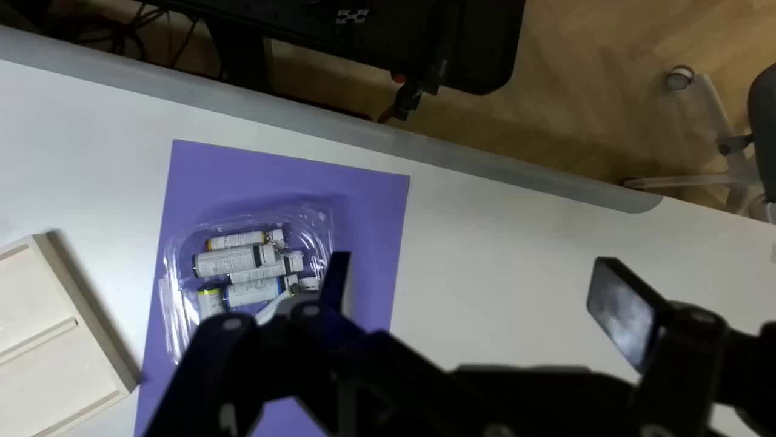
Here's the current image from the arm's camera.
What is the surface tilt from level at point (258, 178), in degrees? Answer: 1
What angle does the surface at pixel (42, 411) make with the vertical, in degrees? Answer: 90
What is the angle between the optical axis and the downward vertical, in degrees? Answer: 14
